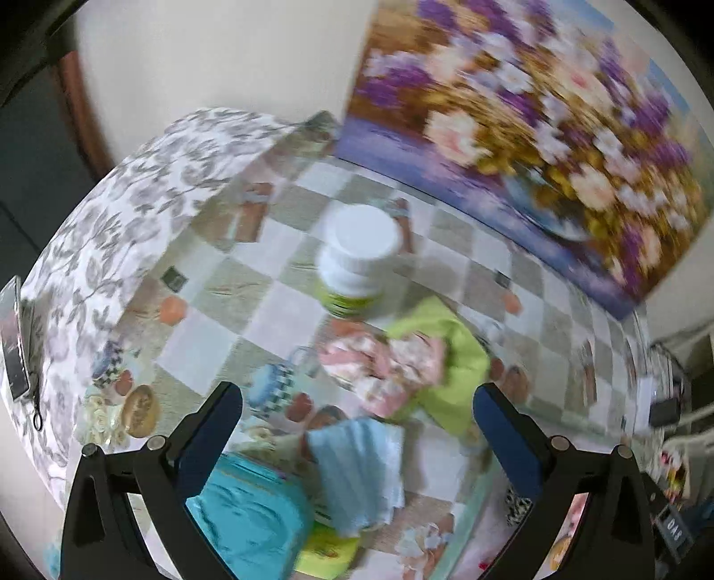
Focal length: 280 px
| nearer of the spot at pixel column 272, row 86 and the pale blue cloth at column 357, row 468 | the pale blue cloth at column 357, row 468 |
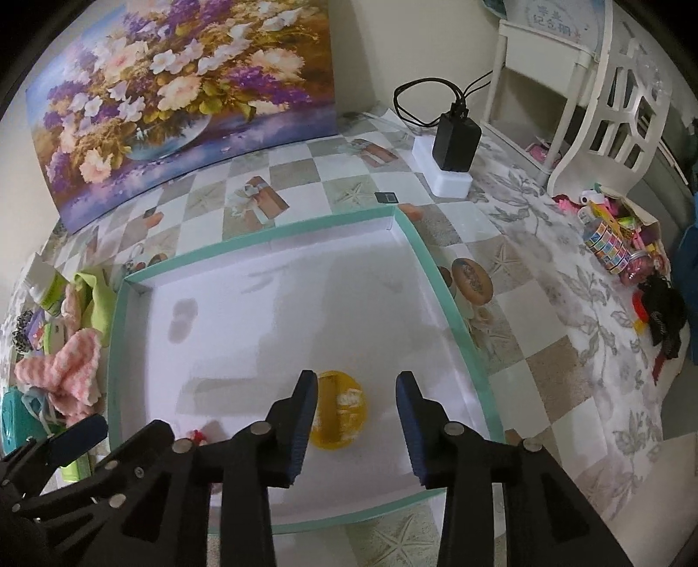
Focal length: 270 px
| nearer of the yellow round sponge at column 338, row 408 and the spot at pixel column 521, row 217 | the yellow round sponge at column 338, row 408 |
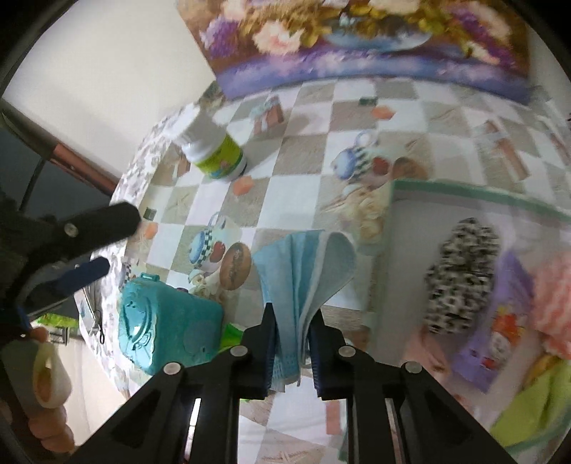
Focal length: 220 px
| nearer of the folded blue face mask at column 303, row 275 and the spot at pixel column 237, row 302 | the folded blue face mask at column 303, row 275 |
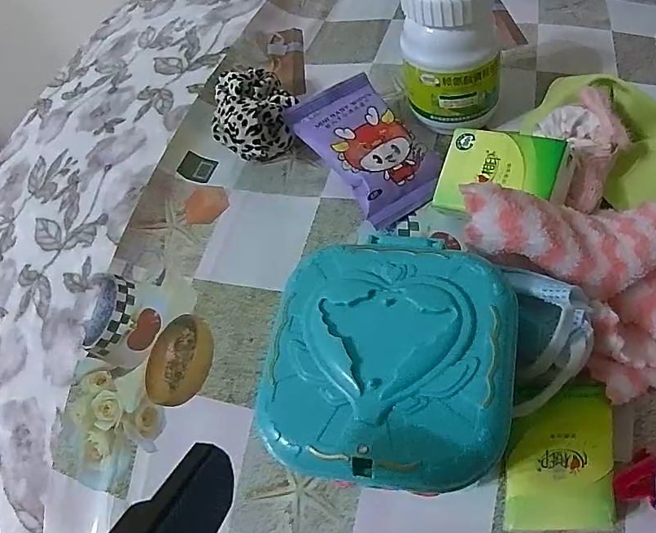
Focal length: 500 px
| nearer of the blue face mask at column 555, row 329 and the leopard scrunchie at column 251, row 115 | the blue face mask |
